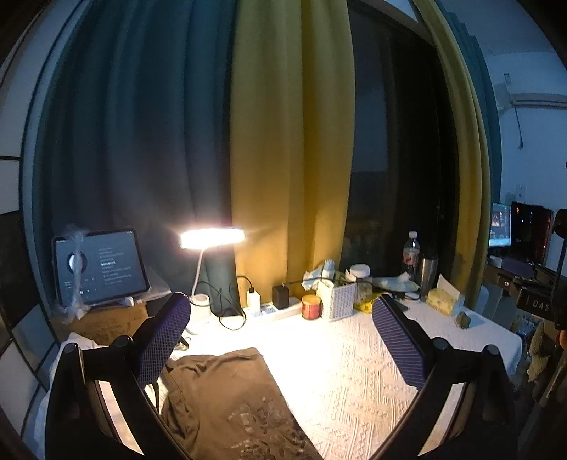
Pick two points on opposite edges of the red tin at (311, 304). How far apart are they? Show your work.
Physical size ≈ 8.2 cm
Endpoints: (311, 293), (311, 320)
Size in pixels = 320 - 293 = 27 px
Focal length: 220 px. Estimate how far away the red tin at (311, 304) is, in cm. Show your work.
Depth = focal length · physical size / size in pixels = 220 · 8.2 / 27 = 66.8 cm
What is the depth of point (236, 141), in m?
0.505
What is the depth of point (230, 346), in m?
0.488
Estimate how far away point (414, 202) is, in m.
1.044
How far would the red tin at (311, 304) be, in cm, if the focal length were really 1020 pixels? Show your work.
Depth = focal length · physical size / size in pixels = 1020 · 8.2 / 27 = 309.8 cm
